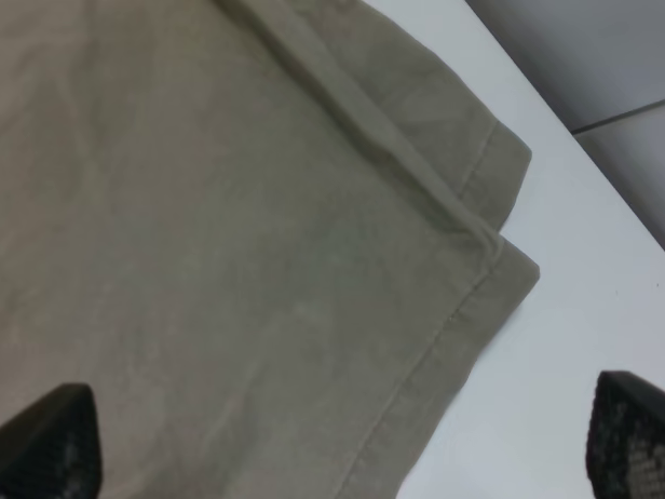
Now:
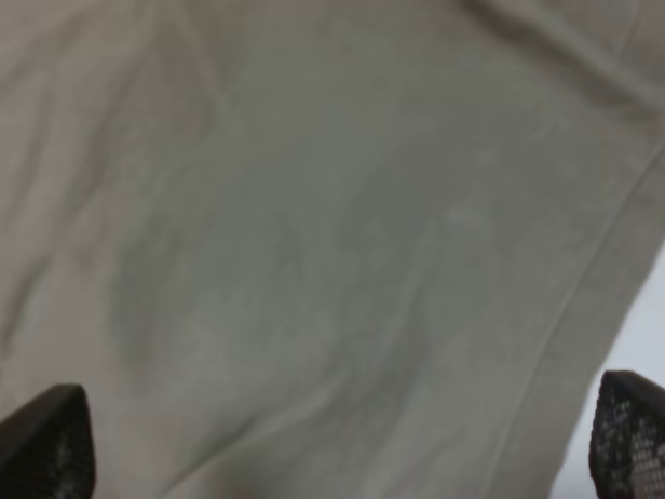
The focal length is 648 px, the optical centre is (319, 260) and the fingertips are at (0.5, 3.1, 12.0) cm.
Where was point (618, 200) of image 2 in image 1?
[443, 317]
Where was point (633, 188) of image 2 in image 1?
[456, 308]
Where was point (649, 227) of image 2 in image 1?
[467, 346]
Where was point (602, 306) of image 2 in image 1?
[420, 411]
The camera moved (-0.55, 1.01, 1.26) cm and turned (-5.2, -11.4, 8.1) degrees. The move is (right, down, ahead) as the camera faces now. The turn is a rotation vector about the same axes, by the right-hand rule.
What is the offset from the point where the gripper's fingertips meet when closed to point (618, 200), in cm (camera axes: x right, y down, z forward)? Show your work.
Same point in image 1: (443, 317)
Lens distortion: small, but the point shifts too little to triangulate reliably
Depth: about 24.0 cm
Right of the camera: about 10.9 cm
Down from the camera: about -2.2 cm
From the fingertips = (right, down, depth) - fingertips = (10.9, -2.2, 24.0) - (0.5, 3.1, 12.0) = (10.4, -5.3, 12.0) cm
Is that point where the fingertips would close? no
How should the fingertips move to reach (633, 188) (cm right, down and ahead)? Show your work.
Same point in image 1: (456, 308)
Lens distortion: small, but the point shifts too little to triangulate reliably
Depth: about 24.1 cm
Right of the camera: about 11.5 cm
Down from the camera: about -2.6 cm
From the fingertips = (right, down, depth) - fingertips = (11.5, -2.6, 24.1) - (0.5, 3.1, 12.0) = (11.0, -5.7, 12.1) cm
Is that point where the fingertips would close? no
